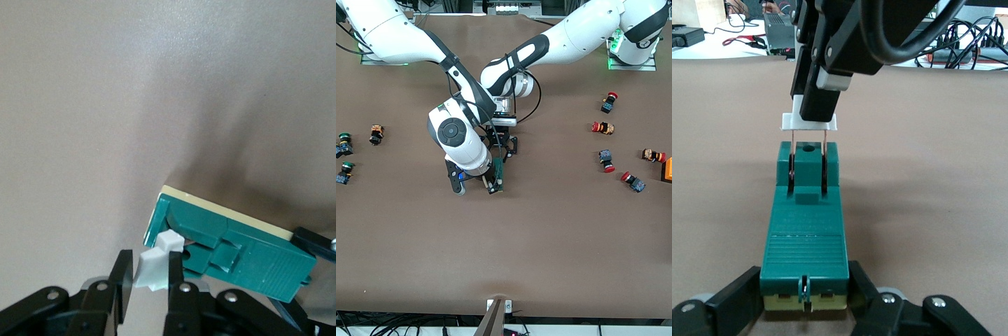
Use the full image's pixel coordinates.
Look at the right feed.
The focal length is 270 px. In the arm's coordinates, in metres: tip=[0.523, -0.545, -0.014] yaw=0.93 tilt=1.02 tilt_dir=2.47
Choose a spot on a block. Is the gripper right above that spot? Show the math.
Block: at (804, 231)
Spot straight below the gripper: (805, 273)
Offset right in the picture ≈ -0.001 m
Offset up in the picture ≈ 0.004 m
Picture right, in the arm's axes = (cos(yaw), sin(yaw)) = (cos(0.93), sin(0.93)) = (0.598, 0.802)
Picture up, in the arm's axes = (-sin(yaw), cos(yaw)) = (-0.802, 0.598)
Move = offset right × picture right + offset up × picture up = -0.001 × (0.598, 0.802) + 0.004 × (-0.802, 0.598) = (-0.004, 0.002) m
Target = tip + move = (0.523, -0.545) + (-0.004, 0.002) = (0.519, -0.543) m
Length of the move = √((-0.004)² + 0.002²) = 0.004 m
Lined up (within 0.02 m)? 0.004 < 0.02, so yes
